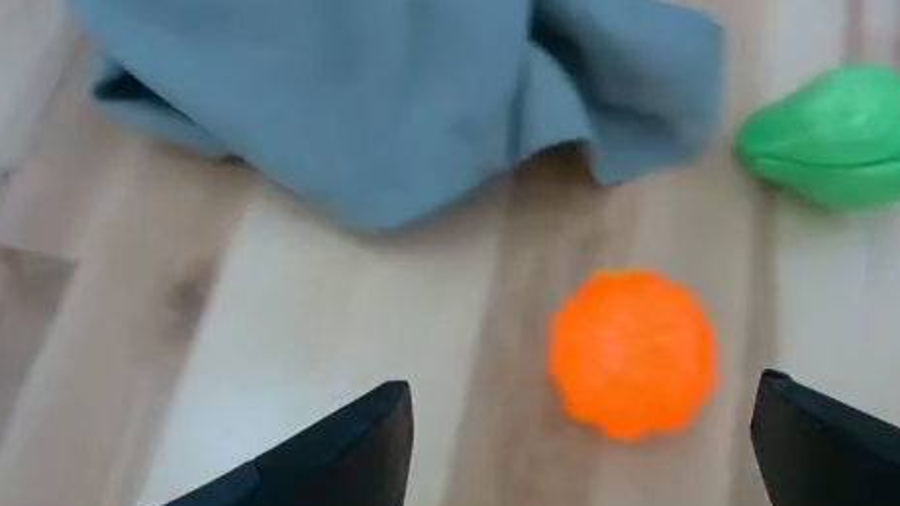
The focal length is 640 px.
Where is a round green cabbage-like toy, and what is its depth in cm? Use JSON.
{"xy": [838, 142], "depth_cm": 20.5}
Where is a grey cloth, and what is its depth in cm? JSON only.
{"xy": [367, 61], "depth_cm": 19.8}
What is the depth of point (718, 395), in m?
0.212
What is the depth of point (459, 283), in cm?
21.4
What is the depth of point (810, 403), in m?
0.092
